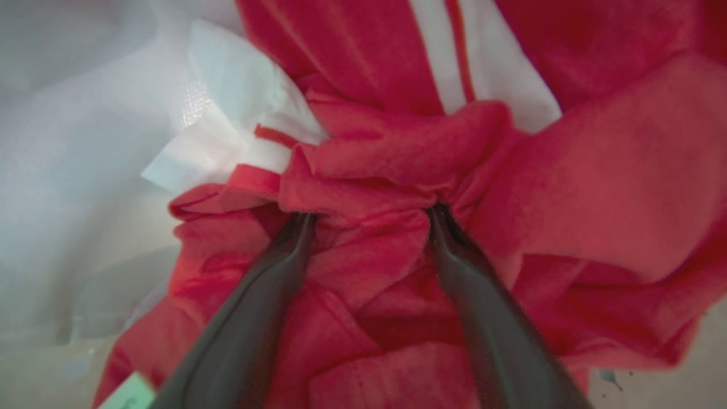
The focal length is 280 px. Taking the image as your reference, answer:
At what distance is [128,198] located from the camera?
17.2 cm

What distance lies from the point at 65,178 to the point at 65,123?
0.04m

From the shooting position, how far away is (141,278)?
191 millimetres

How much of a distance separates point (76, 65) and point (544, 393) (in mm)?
241

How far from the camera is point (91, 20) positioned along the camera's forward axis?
0.445 feet

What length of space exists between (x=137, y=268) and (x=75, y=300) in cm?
6.6

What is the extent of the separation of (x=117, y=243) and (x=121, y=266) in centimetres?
1.8

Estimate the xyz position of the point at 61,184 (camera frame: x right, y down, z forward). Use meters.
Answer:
(-0.194, -0.007, 0.167)

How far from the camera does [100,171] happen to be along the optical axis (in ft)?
0.54

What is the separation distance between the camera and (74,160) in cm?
16.2

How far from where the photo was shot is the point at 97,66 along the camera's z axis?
144 millimetres

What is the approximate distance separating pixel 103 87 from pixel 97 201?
0.242 feet

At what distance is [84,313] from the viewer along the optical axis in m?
0.20

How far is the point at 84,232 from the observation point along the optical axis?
179 millimetres

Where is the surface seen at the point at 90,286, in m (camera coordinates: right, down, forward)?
(-0.202, 0.068, 0.194)

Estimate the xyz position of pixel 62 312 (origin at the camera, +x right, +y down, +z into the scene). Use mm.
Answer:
(-231, 91, 197)

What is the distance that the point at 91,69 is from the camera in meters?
0.14
